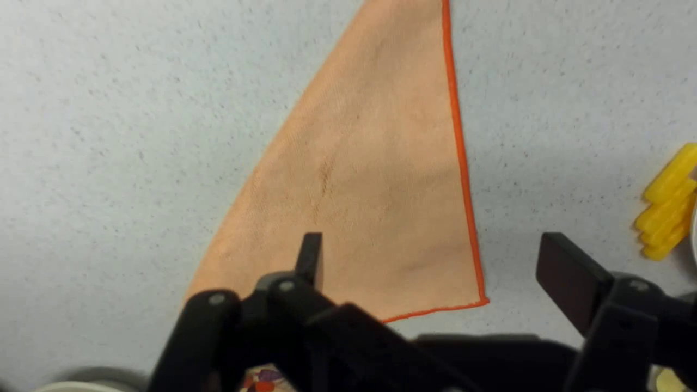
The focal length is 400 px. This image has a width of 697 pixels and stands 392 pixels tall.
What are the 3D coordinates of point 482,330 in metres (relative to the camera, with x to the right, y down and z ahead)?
(0.128, 0.129, 0.386)

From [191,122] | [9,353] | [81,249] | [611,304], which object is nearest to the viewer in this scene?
[611,304]

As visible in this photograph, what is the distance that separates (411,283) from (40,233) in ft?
1.080

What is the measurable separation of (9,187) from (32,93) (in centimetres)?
8.7

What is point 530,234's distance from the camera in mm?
345

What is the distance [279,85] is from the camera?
297mm

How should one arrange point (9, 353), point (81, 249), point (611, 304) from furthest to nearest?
1. point (9, 353)
2. point (81, 249)
3. point (611, 304)

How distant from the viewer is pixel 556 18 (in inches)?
10.97

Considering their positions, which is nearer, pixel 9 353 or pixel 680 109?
pixel 680 109

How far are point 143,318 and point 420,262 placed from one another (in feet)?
0.879

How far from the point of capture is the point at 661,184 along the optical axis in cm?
31.8

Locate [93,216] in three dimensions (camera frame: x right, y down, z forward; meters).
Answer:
(-0.218, 0.017, 0.341)

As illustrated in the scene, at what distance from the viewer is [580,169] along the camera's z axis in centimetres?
32.1

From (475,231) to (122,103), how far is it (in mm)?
302

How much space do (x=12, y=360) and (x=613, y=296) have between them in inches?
20.66

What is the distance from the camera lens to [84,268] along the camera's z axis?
36.1cm

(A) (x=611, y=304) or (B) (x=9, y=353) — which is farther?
(B) (x=9, y=353)

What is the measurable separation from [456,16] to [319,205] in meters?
0.174

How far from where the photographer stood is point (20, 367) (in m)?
0.406

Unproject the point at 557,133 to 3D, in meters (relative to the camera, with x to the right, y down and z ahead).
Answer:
(0.161, -0.049, 0.310)

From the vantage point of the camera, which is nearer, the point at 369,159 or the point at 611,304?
the point at 611,304

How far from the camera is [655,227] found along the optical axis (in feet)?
1.077

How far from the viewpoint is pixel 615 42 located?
284 mm
